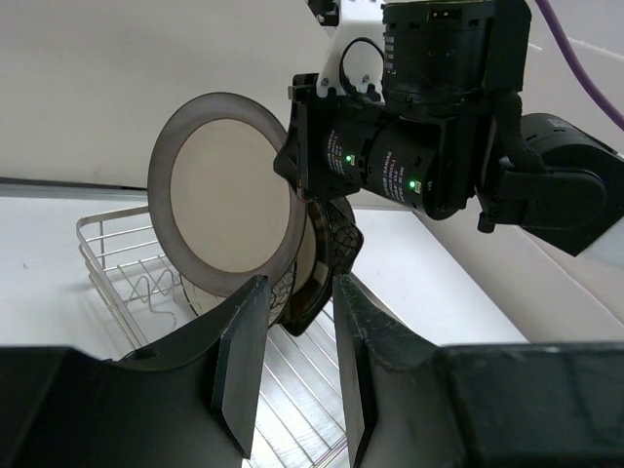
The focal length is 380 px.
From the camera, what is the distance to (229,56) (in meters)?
0.637

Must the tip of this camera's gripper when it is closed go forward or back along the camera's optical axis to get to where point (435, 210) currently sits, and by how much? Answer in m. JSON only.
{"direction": "forward", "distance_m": 0.080}

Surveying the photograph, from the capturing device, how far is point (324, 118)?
0.907 ft

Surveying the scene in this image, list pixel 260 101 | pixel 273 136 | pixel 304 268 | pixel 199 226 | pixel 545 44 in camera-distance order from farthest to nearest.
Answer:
1. pixel 545 44
2. pixel 260 101
3. pixel 304 268
4. pixel 199 226
5. pixel 273 136

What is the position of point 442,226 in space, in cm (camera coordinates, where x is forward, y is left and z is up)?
(103.7, -34.6, 3.5)

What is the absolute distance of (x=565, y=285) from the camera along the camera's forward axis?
0.787 metres

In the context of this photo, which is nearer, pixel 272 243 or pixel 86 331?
pixel 272 243

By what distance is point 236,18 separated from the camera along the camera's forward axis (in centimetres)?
60.3

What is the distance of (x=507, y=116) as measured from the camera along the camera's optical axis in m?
0.199

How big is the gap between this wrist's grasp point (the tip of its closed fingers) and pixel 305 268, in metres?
0.351

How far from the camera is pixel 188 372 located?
0.060m

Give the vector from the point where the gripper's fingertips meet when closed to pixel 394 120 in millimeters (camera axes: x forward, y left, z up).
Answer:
(91, -56, 92)

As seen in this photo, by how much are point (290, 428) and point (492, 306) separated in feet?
1.925

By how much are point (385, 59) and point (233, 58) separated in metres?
0.517

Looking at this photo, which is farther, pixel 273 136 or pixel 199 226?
pixel 199 226

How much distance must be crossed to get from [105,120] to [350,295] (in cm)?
65.1

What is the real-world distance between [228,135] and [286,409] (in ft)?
1.106

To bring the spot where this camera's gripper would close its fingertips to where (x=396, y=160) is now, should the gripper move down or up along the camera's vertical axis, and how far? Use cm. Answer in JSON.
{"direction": "up", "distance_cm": 6.4}

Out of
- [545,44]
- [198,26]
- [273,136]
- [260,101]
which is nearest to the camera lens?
[273,136]

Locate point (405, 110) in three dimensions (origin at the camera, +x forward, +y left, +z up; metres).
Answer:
(0.209, -0.050, 0.071)

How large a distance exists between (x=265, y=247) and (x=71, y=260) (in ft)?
1.044

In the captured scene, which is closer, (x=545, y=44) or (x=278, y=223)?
(x=278, y=223)

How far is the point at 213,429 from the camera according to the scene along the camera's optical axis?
0.073m

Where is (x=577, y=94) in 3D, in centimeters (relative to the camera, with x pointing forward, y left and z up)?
(75.4, -52.6, 29.1)

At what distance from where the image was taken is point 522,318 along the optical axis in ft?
2.806

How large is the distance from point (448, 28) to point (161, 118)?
589mm

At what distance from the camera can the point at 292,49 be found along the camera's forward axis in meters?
0.676
